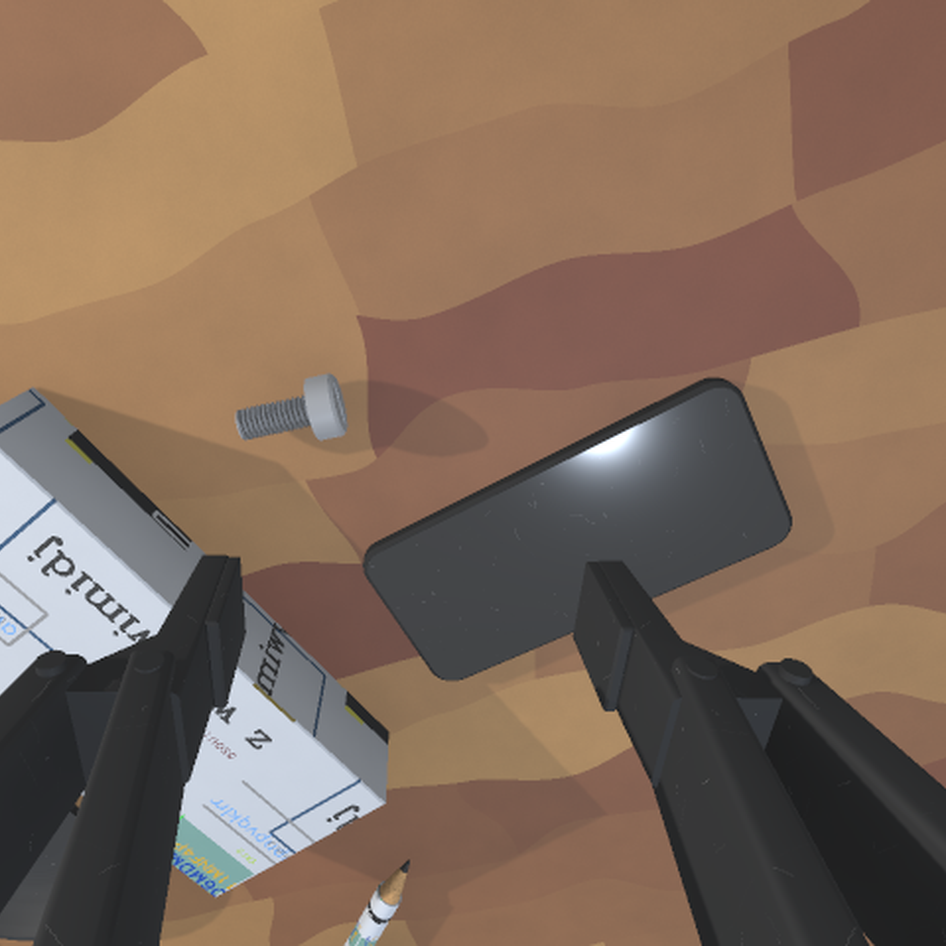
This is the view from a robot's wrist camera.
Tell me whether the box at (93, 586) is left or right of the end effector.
Left.
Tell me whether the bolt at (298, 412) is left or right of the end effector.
Left.
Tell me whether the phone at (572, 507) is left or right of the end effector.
Right.
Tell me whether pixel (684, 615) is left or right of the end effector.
Right.
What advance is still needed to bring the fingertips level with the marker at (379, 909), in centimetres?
10.4cm.
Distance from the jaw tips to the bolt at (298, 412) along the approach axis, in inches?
4.2in.
